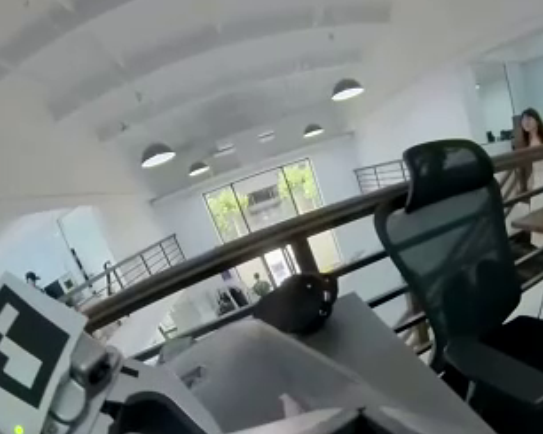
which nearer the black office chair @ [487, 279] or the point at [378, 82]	The black office chair @ [487, 279]
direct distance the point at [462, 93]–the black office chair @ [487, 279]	3.9 m
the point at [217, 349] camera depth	0.3 m
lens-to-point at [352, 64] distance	5.2 m
